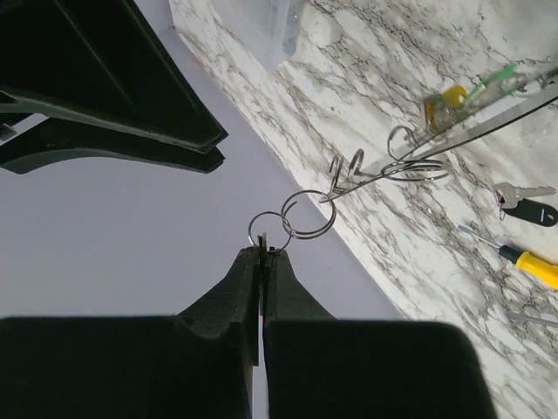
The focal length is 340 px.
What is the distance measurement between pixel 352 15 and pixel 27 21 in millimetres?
298

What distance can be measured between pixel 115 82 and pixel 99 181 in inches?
25.03

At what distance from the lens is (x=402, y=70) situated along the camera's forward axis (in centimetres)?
33.0

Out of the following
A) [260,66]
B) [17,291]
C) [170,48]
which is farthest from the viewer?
[170,48]

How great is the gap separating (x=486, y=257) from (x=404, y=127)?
0.178 metres

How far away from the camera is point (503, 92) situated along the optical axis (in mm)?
264

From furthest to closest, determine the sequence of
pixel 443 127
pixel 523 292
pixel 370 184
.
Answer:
pixel 370 184 → pixel 523 292 → pixel 443 127

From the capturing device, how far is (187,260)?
0.682m

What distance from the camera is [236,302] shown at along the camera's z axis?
85 millimetres

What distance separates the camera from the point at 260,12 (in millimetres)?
389

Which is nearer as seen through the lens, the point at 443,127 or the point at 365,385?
the point at 365,385

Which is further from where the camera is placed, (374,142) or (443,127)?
(374,142)

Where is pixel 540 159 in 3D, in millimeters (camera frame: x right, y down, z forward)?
(208, -44, 271)

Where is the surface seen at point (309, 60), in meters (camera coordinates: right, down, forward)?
(0.035, -0.200, 0.445)

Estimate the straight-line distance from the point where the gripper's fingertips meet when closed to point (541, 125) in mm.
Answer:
245

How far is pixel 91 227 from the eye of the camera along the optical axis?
669 millimetres

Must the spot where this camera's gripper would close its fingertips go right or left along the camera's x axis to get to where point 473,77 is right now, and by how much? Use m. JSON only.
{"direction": "right", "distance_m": 0.163}

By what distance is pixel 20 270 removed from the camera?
628 millimetres

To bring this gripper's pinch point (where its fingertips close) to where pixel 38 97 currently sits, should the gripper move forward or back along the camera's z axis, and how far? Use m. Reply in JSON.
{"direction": "back", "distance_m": 0.018}

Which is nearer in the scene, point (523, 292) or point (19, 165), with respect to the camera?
point (19, 165)

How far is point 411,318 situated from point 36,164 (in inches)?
26.22

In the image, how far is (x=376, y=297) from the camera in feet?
2.358

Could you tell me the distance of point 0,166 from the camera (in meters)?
0.183

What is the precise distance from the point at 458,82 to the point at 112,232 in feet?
2.091

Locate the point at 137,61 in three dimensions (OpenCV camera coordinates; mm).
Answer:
(-60, -63, 140)

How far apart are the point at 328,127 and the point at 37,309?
606mm

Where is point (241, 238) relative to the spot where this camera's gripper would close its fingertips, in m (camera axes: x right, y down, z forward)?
(-0.076, 0.033, 0.561)
